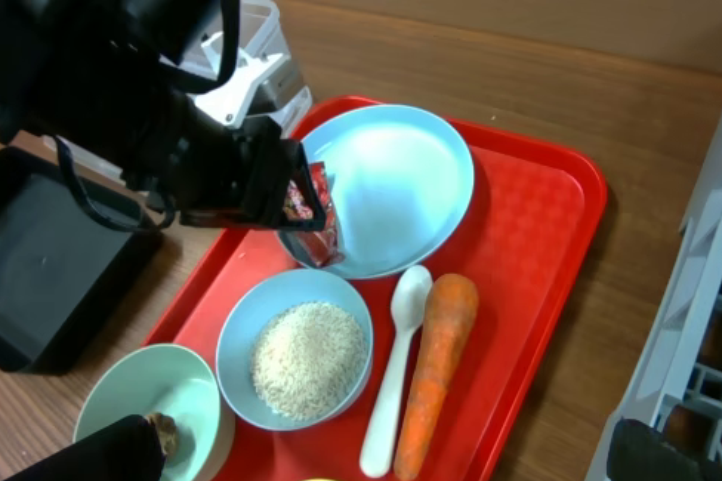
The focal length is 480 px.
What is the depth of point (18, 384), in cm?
44.5
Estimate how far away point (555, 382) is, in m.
0.335
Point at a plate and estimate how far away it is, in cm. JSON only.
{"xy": [391, 150], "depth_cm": 45.6}
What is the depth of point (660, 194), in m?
0.380
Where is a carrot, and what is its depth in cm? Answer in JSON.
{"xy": [453, 295], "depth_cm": 33.9}
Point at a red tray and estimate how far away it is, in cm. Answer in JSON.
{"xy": [515, 246], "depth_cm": 38.6}
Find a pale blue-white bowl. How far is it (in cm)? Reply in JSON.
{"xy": [302, 286], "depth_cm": 38.0}
